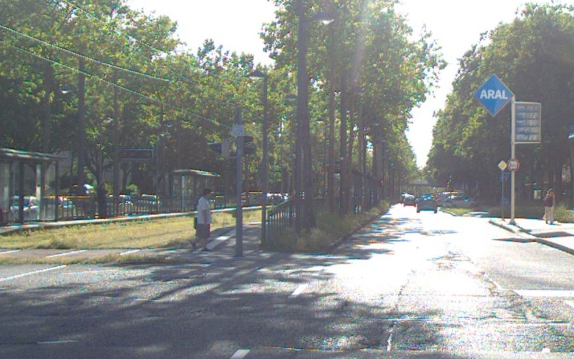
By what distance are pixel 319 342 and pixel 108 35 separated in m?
41.3

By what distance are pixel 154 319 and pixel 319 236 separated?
61.1ft

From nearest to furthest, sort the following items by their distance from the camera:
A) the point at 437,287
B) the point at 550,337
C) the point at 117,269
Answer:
the point at 550,337 → the point at 437,287 → the point at 117,269

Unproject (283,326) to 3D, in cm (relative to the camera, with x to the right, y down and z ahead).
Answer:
(-3, 152, 1256)

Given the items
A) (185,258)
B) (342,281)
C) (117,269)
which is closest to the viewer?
(342,281)

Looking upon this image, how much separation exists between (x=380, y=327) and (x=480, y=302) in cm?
335

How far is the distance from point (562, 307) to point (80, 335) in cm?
638

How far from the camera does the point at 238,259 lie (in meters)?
25.6

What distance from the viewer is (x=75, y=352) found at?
1062 centimetres

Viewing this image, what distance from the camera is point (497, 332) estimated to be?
1207 centimetres

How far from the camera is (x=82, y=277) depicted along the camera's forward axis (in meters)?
20.1

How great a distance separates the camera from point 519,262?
26.0 meters

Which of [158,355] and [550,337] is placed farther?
[550,337]

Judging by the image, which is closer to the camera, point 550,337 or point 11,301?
point 550,337

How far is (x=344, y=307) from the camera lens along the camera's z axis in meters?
14.9

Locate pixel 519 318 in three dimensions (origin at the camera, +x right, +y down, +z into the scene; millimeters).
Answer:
(2751, 1577, 13481)

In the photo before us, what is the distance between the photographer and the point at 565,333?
39.1 feet

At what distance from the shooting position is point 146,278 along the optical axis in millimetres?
19740

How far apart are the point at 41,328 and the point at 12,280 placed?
6.76 metres

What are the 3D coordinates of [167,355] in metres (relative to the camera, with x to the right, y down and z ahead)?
(-1.07, 1.52, 10.63)

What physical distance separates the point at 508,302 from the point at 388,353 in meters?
5.56

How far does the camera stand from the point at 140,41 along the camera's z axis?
60658mm

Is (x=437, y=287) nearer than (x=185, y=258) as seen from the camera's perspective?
Yes
